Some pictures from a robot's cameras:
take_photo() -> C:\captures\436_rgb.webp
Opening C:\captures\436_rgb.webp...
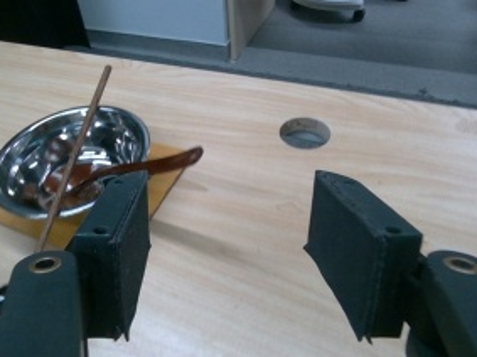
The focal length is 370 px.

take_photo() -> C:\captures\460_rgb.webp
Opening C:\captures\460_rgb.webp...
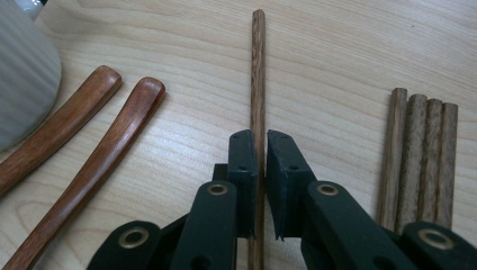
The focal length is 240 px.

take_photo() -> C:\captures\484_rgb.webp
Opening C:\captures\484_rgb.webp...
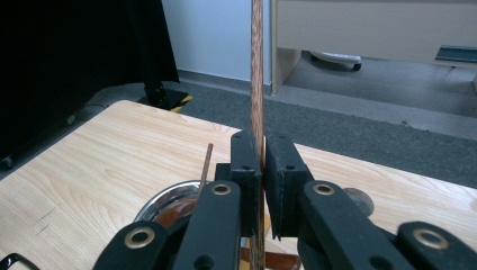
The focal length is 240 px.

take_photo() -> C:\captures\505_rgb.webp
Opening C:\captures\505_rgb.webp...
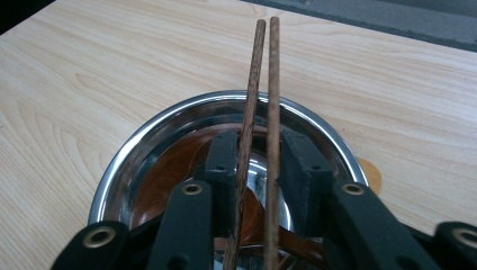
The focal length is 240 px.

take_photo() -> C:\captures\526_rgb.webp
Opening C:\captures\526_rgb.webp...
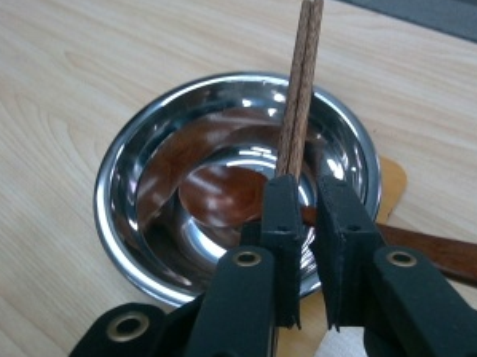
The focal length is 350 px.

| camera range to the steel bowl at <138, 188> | 7 inches. |
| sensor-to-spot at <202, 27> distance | 12 inches. |
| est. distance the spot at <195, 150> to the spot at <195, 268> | 3 inches. |
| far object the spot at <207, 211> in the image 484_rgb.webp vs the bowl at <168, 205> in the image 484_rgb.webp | The bowl at <168, 205> in the image 484_rgb.webp. |
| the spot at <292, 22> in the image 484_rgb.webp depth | 52 inches. |
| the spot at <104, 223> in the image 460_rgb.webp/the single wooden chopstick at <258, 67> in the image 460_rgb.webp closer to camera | The spot at <104, 223> in the image 460_rgb.webp. |
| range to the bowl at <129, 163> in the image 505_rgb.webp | 5 inches. |
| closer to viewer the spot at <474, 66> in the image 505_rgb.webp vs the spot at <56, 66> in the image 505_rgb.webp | The spot at <474, 66> in the image 505_rgb.webp. |
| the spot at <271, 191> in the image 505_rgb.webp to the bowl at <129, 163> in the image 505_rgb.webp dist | 3 inches. |
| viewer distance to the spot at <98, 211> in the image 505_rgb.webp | 5 inches. |
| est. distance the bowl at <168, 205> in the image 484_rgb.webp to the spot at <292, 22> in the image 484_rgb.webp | 50 inches. |
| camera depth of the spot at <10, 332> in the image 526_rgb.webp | 7 inches. |
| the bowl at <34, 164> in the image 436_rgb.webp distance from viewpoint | 12 inches. |
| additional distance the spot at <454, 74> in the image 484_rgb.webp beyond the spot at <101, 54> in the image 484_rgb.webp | 9 inches. |
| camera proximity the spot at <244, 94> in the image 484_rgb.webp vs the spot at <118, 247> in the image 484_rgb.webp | The spot at <118, 247> in the image 484_rgb.webp. |
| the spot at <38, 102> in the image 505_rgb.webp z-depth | 9 inches. |
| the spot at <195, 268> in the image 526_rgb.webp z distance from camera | 7 inches. |
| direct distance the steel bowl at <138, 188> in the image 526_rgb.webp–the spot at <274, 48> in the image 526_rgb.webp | 7 inches. |
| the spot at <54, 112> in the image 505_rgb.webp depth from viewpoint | 9 inches. |
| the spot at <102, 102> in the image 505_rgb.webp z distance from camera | 9 inches. |
